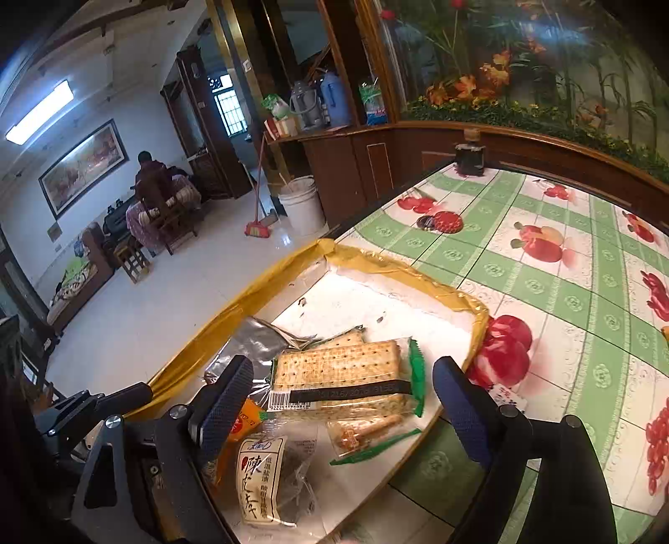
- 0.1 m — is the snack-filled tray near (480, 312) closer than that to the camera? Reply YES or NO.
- NO.
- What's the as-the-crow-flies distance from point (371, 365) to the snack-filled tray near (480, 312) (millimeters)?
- ~87 mm
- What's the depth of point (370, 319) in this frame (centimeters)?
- Looks like 22.7 cm.
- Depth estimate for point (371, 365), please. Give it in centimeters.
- 15.3 cm from the camera.
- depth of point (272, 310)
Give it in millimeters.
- The depth is 249 mm.
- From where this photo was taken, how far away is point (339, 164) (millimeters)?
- Roughly 1358 mm from the viewpoint.
